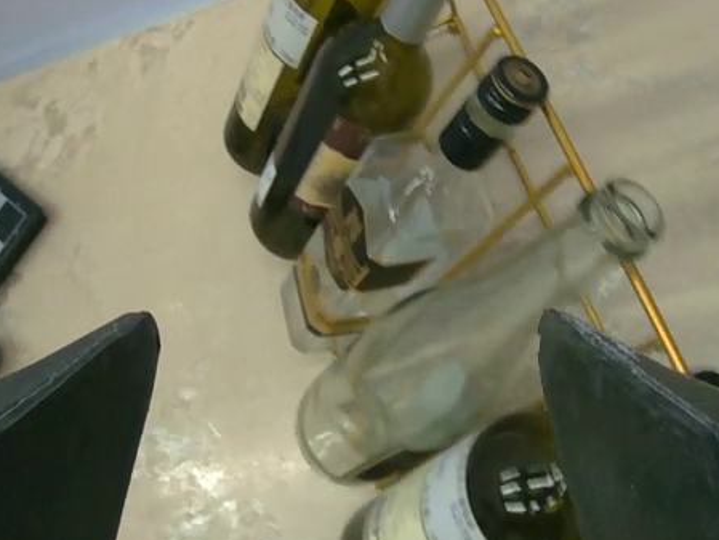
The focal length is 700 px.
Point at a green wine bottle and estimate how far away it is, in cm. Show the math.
Location: (367, 85)
Endpoints: (325, 43), (415, 120)
Size in the image = sqrt((415 - 325)^2 + (120 - 43)^2) = 118 px
True size: about 7.1 cm
Depth = focal length * true size / size in the image = 700 * 7.1 / 118 = 42.1 cm
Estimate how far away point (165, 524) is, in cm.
54.9
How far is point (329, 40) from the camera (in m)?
0.425
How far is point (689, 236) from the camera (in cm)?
48.2
